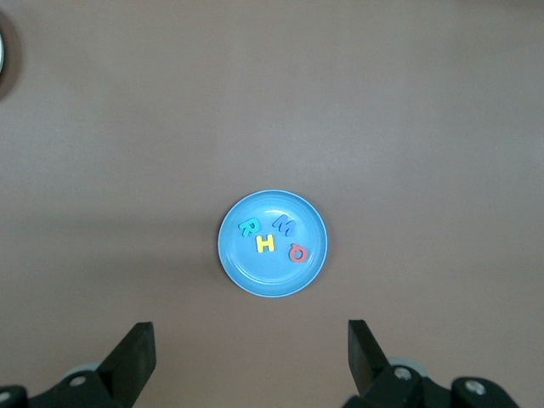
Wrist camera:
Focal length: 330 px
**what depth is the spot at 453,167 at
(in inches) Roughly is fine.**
approximately 24 in

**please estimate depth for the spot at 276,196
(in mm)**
approximately 605 mm

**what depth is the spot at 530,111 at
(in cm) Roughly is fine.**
approximately 62 cm

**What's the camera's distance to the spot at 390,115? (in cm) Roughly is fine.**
approximately 61 cm

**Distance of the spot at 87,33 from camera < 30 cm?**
no

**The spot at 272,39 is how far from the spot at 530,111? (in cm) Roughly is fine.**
approximately 51 cm

